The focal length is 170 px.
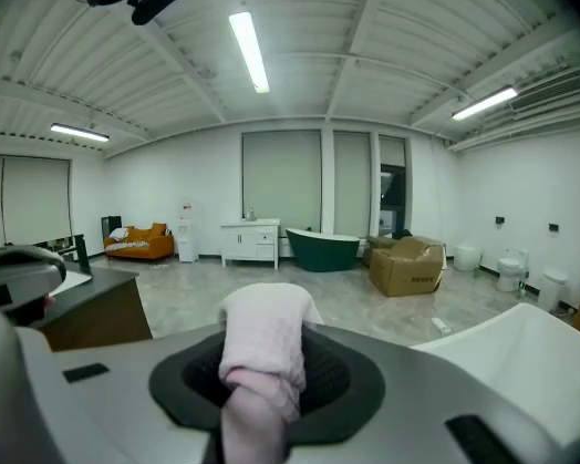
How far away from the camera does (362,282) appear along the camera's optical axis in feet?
7.263

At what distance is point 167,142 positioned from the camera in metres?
2.864

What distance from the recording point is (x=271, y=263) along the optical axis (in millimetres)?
3068

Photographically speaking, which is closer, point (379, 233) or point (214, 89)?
point (214, 89)

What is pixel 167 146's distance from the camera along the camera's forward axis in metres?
2.878

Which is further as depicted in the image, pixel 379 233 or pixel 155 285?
pixel 379 233

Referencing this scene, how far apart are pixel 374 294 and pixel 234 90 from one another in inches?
135.88

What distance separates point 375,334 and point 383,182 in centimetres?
302.7

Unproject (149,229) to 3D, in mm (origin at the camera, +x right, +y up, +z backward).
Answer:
(-3086, 80, -2966)

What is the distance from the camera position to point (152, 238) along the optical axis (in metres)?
2.606

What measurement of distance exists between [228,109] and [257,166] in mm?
1196

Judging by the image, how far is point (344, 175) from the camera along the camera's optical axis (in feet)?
10.260

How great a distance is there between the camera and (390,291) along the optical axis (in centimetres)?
179.9

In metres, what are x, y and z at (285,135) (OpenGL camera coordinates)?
(-0.068, 1.872, -3.016)

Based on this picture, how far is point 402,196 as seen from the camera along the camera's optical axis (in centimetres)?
326.7

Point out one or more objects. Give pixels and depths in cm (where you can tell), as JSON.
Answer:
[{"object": "cloth", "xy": [262, 340]}, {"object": "cardboard box", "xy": [412, 265], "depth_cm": 173.1}]

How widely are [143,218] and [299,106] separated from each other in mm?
4119
